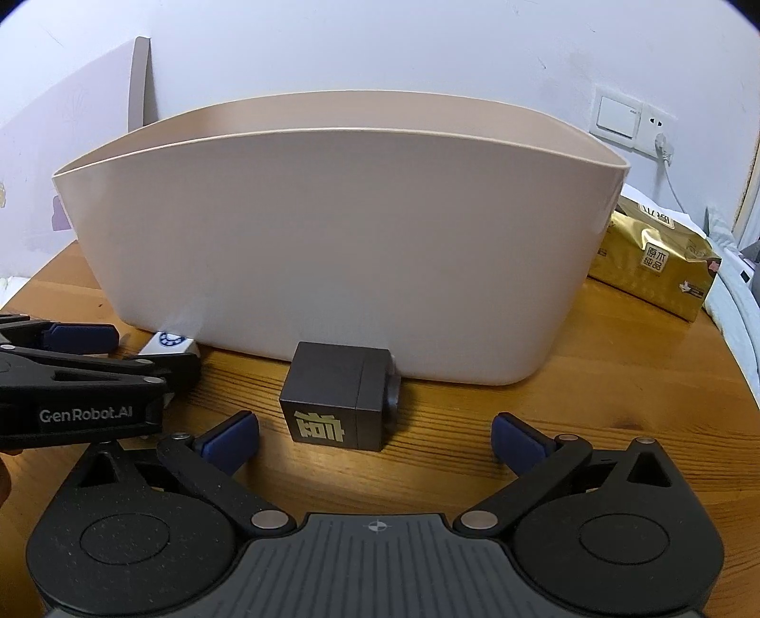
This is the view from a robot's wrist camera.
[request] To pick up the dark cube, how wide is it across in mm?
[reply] approximately 45 mm
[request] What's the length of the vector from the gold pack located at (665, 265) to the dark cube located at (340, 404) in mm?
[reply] approximately 261 mm
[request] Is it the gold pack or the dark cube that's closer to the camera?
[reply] the dark cube
